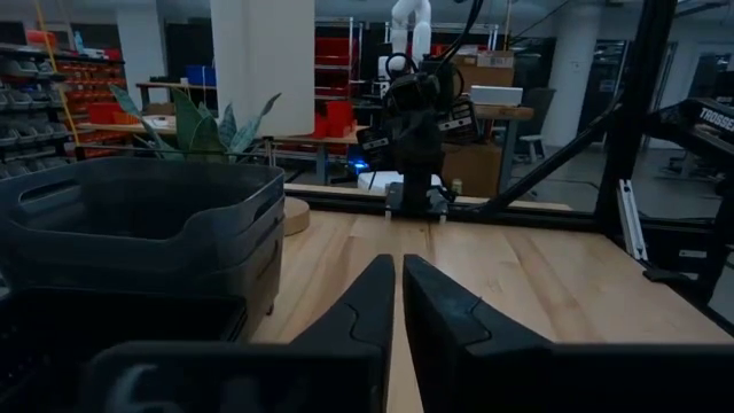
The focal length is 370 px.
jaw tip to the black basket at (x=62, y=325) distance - 311 mm.
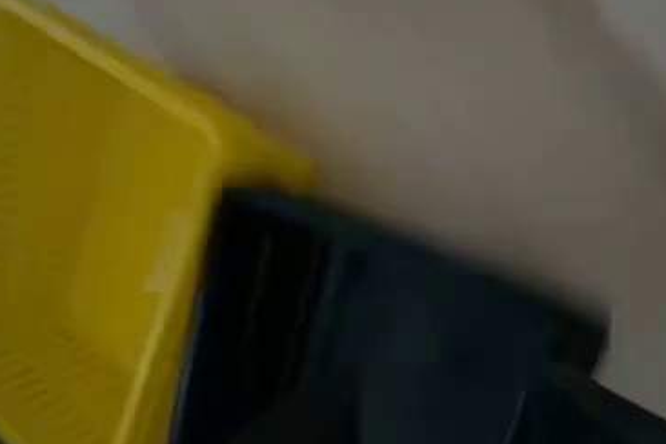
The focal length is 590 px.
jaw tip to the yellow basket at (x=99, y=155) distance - 216 mm.
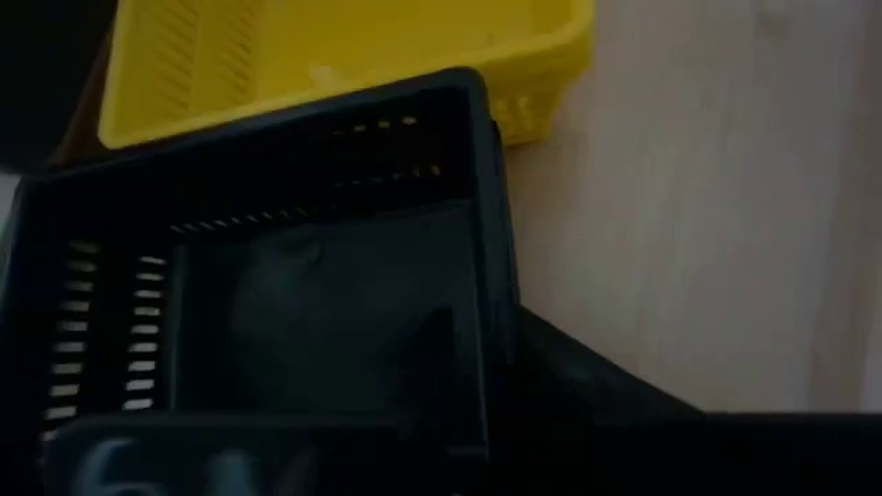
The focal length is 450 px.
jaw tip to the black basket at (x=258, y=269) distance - 100 mm.
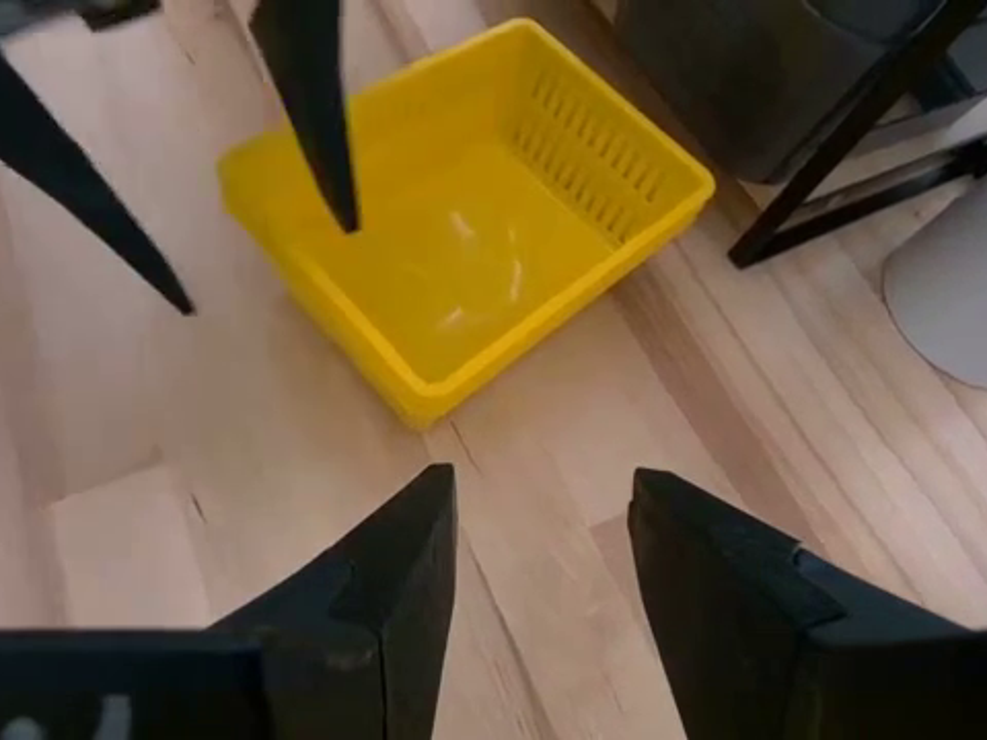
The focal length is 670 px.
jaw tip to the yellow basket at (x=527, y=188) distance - 248 mm.
